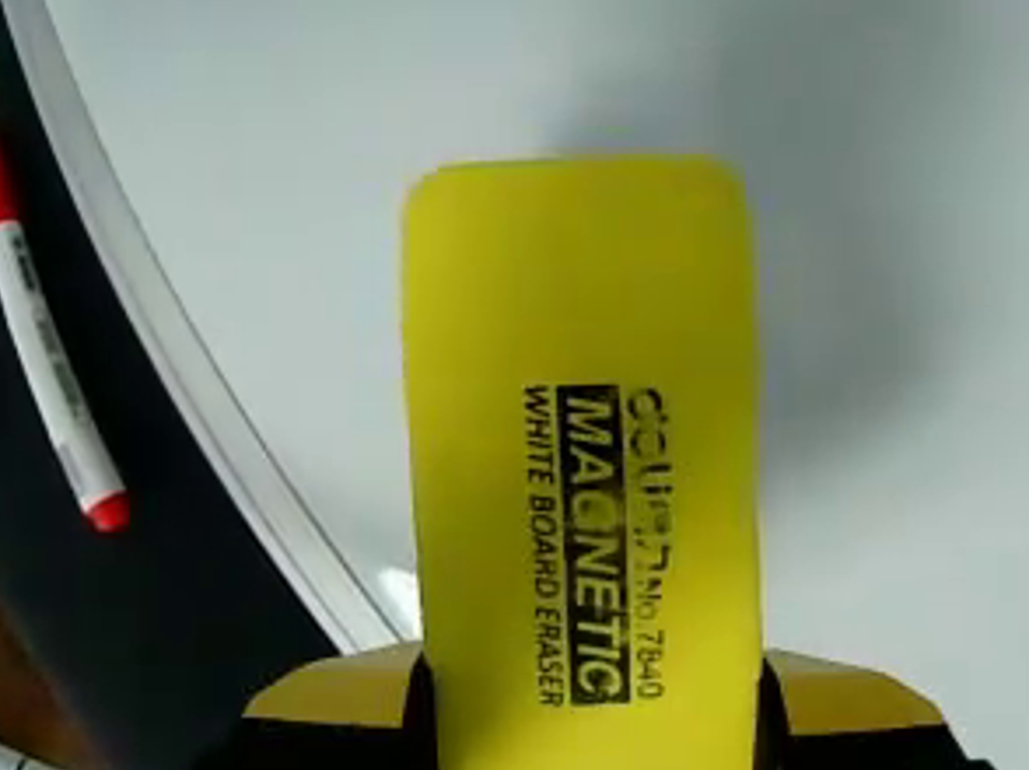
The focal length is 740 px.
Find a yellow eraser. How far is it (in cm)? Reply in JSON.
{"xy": [582, 288], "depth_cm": 9.0}
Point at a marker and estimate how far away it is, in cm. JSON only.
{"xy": [54, 383], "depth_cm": 18.1}
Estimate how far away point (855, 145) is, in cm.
17.7
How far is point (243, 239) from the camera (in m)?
0.183
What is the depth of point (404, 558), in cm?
18.2
